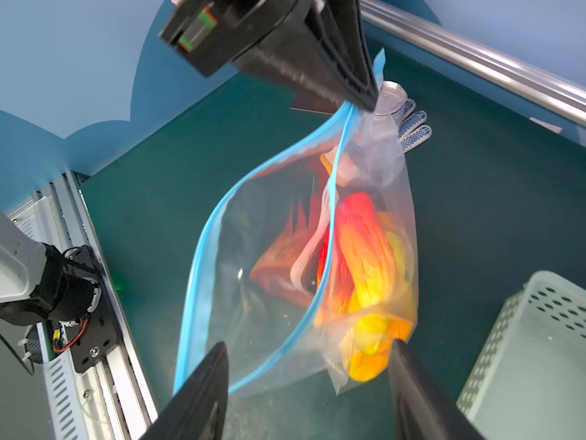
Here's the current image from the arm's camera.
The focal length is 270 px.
Which of the two, the surface at x=556, y=87 or the surface at x=541, y=394, is further from the camera?
Answer: surface at x=556, y=87
What distance is the surface at x=462, y=366 from the camera at? (Unit: cm) Digits only.
Answer: 33.6
Measure the straight-line distance from the surface at x=191, y=62 to the surface at x=162, y=112. (Unit: cm) Digits only.
Answer: 62.9
From where this photo was taken, how far away is the surface at x=522, y=360? (Unit: cm) Digits only.
Answer: 32.2
For this image, determine the depth of the surface at x=162, y=112. (Unit: cm) Digits only.
Answer: 66.8
